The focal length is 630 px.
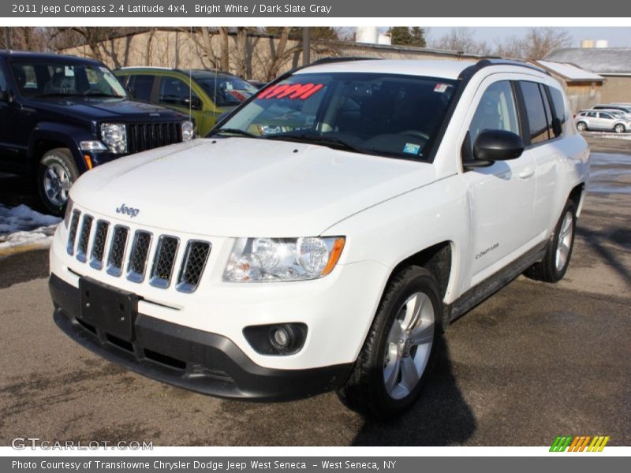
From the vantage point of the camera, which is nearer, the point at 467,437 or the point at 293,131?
the point at 467,437

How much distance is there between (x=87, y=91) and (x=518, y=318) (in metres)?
6.48

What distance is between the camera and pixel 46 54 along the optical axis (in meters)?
8.72

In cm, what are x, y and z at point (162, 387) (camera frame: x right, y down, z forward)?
(-90, 89, 370)

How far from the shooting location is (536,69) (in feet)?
17.9

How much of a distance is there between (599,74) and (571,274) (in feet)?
213

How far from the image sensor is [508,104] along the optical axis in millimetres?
4590

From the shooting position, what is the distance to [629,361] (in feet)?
14.2

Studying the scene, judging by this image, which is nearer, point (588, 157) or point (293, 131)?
point (293, 131)

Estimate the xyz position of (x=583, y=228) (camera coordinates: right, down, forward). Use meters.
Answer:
(3.70, -0.11, 8.68)

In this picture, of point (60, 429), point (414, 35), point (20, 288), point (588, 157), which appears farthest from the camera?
point (414, 35)

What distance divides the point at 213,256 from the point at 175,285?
0.23m

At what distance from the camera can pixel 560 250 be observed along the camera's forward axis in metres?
5.99

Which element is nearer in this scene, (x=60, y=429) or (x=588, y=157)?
(x=60, y=429)

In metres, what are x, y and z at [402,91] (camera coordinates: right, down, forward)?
(0.58, -0.96, 4.15)

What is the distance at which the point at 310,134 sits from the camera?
4.10 metres

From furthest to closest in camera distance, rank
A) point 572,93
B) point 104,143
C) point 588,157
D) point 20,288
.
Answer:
point 572,93 > point 104,143 > point 588,157 > point 20,288

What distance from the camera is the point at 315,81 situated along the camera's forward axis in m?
4.63

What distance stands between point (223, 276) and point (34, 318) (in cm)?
252

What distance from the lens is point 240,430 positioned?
329 cm

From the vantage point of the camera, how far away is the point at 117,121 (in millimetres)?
7410

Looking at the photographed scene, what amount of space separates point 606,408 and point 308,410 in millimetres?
1738

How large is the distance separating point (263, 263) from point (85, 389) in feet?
5.21
